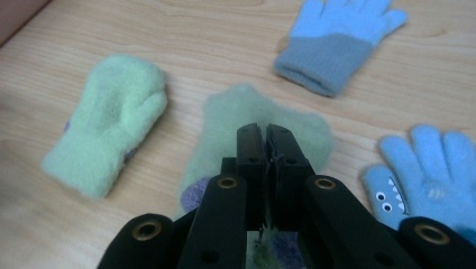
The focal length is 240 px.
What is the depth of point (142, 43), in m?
0.243
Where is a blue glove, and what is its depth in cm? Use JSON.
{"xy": [426, 187], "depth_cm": 14.9}
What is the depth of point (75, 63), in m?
0.239
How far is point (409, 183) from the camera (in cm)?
15.2
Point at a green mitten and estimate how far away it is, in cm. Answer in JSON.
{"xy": [122, 102], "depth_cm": 18.6}
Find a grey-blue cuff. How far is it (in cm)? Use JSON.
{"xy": [318, 62], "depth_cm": 18.8}
